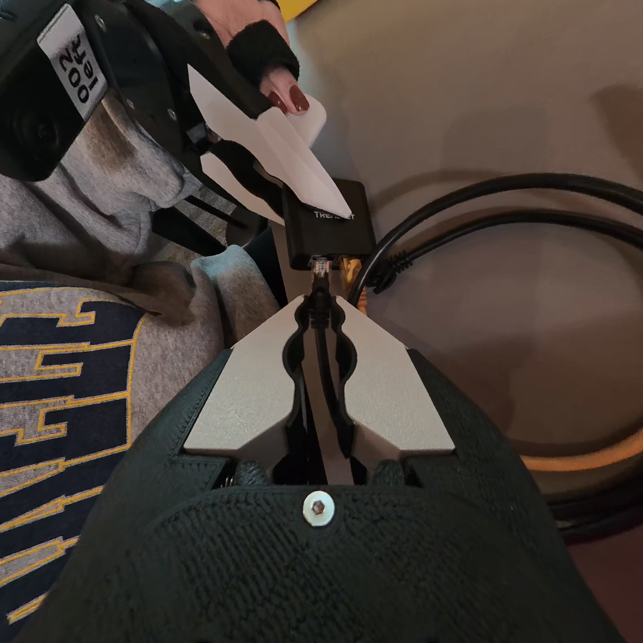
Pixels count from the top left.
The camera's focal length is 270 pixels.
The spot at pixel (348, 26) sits 211 mm from the camera.
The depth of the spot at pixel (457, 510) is 50 mm.
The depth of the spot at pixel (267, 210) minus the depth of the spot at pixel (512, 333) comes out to 46 mm.
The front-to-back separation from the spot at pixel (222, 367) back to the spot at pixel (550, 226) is 43 mm.
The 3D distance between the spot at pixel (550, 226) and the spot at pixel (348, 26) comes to 221 mm.
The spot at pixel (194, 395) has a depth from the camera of 78 mm.
